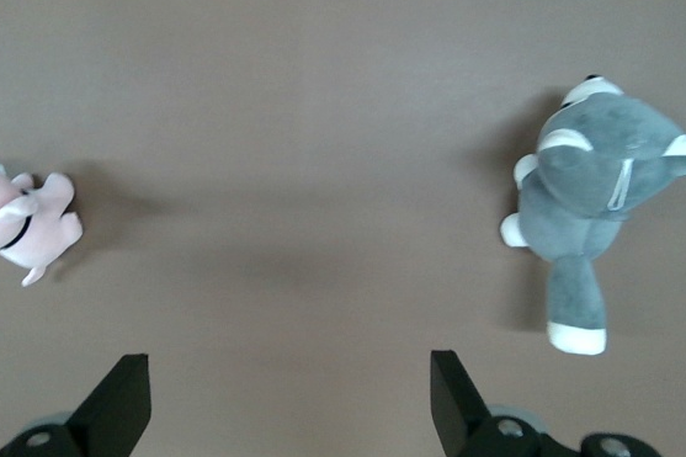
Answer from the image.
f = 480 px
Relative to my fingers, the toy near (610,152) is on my right.
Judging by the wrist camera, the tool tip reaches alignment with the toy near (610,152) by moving up.
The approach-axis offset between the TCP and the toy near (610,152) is 251 mm.
